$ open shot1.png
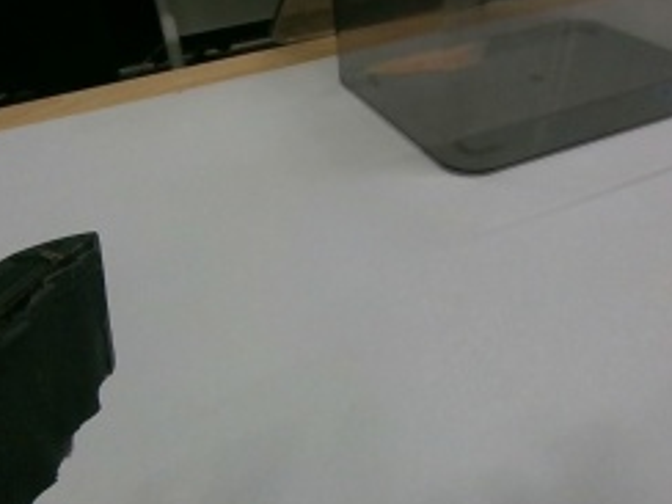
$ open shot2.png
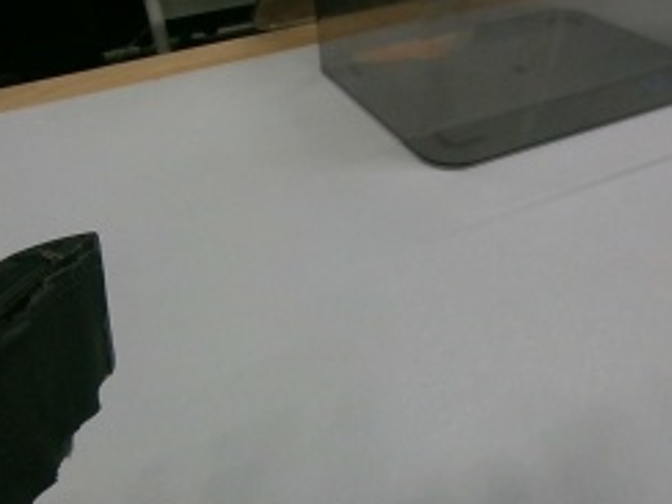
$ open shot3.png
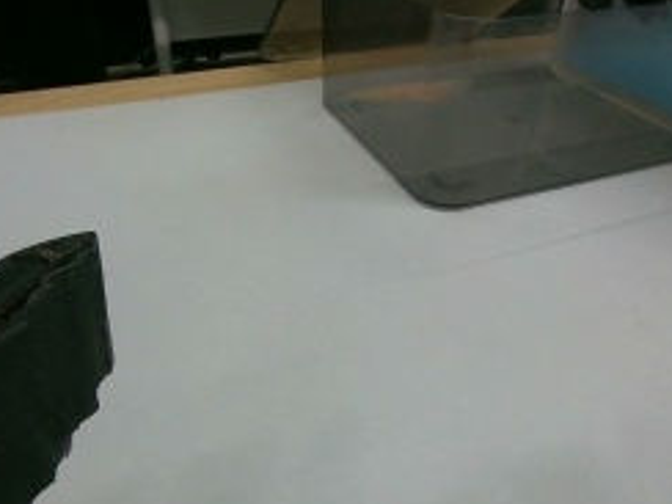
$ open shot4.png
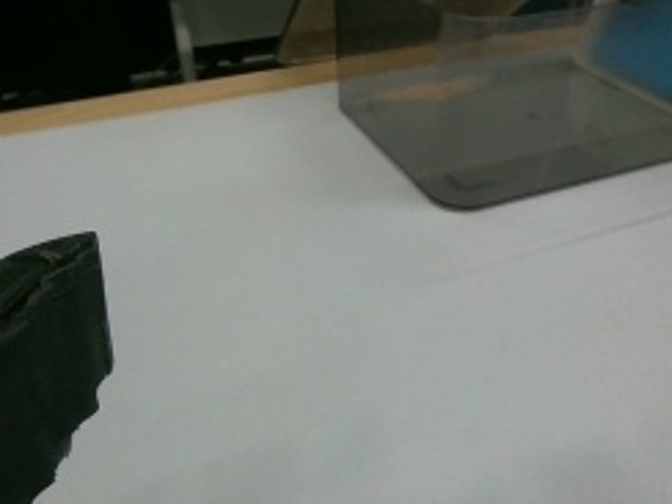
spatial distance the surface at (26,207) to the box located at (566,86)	0.287 meters
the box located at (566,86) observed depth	0.284 meters
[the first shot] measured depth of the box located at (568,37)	0.276 meters
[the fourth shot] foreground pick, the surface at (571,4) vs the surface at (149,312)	the surface at (149,312)
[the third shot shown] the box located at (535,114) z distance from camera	0.295 meters
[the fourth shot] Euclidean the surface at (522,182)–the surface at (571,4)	0.228 meters
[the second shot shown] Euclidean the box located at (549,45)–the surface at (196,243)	0.188 meters
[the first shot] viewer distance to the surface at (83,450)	0.198 meters
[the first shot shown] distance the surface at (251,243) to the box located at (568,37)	0.177 meters
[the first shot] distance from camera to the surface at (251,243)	0.278 meters
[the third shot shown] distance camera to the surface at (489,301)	0.257 meters
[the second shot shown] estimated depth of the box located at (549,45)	0.277 meters
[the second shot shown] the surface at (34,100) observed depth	0.439 meters
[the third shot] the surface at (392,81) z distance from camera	0.313 meters
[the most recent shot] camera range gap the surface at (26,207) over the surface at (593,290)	0.066 meters
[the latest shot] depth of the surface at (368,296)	0.260 meters
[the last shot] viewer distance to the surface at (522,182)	0.309 meters
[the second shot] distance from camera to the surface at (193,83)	0.402 meters
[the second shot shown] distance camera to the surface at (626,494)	0.170 meters
